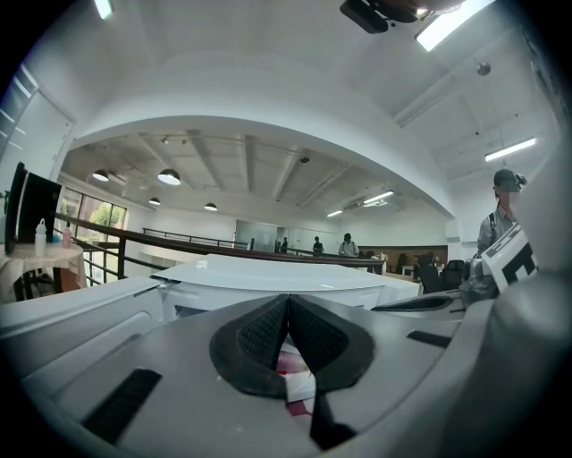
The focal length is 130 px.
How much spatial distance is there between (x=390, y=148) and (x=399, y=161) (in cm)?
26.1

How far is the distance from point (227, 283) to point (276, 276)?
0.284ft

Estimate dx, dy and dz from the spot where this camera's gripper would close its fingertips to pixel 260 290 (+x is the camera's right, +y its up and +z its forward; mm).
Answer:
(-38, -19, 39)

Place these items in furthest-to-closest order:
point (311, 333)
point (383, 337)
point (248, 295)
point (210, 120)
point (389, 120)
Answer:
point (389, 120) → point (210, 120) → point (248, 295) → point (311, 333) → point (383, 337)

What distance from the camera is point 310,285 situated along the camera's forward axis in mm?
185

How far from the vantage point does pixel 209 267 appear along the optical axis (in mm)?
213

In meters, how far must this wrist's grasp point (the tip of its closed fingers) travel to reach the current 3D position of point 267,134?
1.58

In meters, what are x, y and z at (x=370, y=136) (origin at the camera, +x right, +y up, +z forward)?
(1.130, 1.242, 1.441)

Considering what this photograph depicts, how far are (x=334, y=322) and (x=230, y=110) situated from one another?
1.71m

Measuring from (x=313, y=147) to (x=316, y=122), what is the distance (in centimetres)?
27.7

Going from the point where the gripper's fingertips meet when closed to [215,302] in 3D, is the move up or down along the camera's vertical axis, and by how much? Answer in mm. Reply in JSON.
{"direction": "down", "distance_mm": 32}

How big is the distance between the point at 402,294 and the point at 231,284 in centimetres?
26.9

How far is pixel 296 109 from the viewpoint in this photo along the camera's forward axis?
3.981 feet

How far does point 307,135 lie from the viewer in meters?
1.23

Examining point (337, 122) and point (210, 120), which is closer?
point (210, 120)

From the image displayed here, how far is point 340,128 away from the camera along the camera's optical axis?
1325mm

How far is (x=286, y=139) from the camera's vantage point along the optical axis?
132.2 centimetres

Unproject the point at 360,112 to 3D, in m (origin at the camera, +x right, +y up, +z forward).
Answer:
(1.043, 1.639, 1.411)

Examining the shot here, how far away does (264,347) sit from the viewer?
69mm

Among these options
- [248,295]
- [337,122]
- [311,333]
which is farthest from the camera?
[337,122]

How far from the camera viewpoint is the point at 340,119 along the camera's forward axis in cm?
133.7

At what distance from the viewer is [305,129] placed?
47.56 inches

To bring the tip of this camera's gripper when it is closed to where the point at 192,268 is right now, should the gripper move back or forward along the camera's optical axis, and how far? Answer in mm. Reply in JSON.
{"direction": "forward", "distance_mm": 70}

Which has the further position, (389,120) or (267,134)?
(389,120)

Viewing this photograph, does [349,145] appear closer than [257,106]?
No

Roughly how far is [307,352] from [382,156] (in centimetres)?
217.8

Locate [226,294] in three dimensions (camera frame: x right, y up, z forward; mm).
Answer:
(-68, -76, 138)
